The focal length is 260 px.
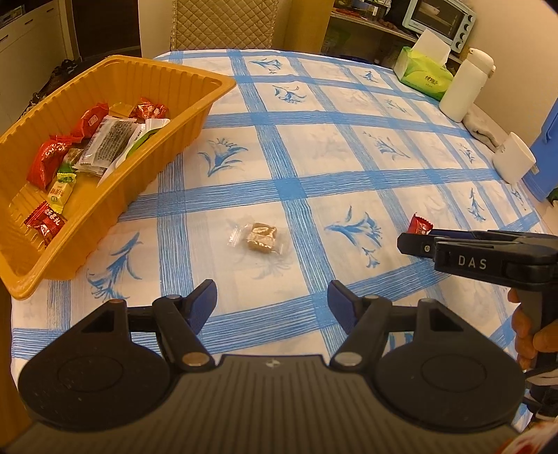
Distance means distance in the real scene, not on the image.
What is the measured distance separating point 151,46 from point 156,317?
1380 mm

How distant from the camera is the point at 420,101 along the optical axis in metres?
0.47

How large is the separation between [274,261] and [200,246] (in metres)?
0.06

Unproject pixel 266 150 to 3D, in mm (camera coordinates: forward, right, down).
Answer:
(281, -7, -78)

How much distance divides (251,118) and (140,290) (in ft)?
0.79

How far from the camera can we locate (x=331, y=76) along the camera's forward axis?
1.411ft

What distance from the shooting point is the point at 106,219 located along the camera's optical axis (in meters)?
0.18

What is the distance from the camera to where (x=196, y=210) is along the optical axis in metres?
0.23

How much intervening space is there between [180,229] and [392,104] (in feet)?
1.41

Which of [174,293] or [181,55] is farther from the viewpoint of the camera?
[181,55]

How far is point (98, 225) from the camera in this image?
171mm

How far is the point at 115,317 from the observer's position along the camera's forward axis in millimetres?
73

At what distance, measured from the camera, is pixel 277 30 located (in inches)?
41.68

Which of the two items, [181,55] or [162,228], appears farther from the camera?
[181,55]

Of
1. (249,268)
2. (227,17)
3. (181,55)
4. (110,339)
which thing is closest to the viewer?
(110,339)

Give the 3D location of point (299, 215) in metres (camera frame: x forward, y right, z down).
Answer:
(0.239, 0.024, -0.005)

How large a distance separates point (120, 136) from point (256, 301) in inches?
8.68

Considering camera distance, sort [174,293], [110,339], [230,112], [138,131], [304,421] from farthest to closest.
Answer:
[230,112] > [138,131] > [174,293] > [110,339] > [304,421]

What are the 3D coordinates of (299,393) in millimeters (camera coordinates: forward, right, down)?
(48, 6, 38)

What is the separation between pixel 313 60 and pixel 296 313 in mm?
499

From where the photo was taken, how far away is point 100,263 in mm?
182

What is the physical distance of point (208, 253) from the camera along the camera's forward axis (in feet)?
0.67

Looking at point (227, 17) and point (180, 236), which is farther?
point (227, 17)
